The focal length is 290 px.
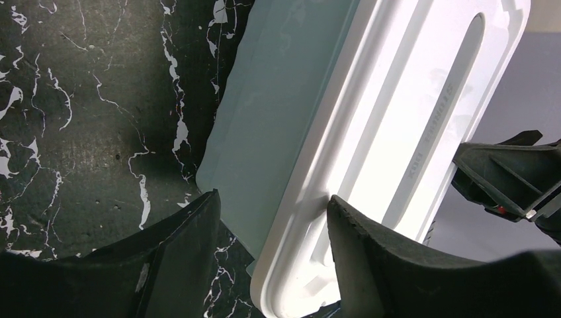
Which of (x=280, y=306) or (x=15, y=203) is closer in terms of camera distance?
(x=280, y=306)

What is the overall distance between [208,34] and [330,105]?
0.502 feet

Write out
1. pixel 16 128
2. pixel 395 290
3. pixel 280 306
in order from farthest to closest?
pixel 16 128
pixel 280 306
pixel 395 290

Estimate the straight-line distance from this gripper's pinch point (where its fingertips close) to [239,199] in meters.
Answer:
0.060

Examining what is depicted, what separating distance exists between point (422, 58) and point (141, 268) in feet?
0.556

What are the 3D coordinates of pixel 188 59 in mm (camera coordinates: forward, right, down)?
(235, -71, -84)

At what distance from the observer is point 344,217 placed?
0.112m

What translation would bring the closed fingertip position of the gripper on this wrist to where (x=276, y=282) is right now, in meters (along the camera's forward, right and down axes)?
(0.002, 0.003, 0.046)

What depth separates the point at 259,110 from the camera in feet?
0.659

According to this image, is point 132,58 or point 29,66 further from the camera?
point 132,58

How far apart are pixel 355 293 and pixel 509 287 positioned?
6.5cm

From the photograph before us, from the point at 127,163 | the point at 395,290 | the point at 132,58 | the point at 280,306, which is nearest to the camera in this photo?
the point at 395,290

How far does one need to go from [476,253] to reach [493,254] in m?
0.038

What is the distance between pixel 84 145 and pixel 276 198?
0.149 metres

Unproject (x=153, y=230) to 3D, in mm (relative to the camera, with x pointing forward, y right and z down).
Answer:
(91, -39, 22)

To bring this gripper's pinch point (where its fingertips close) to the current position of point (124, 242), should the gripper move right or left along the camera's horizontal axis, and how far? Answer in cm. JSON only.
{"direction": "left", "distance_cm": 4.1}

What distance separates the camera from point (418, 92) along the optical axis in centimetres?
17.1

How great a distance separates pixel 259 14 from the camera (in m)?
0.227

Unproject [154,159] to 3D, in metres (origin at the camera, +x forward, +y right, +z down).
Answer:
(0.244, -0.103, -0.002)

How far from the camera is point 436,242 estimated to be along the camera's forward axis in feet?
2.793

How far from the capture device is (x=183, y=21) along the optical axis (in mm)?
223

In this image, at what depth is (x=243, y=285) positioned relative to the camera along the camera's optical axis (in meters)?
0.374

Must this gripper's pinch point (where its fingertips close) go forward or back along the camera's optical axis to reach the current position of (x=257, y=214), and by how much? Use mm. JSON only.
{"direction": "forward", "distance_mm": 34}

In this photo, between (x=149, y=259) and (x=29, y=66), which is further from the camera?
(x=29, y=66)

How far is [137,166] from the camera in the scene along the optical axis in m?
0.237

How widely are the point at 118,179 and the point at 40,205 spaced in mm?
52

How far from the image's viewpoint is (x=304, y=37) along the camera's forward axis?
173mm
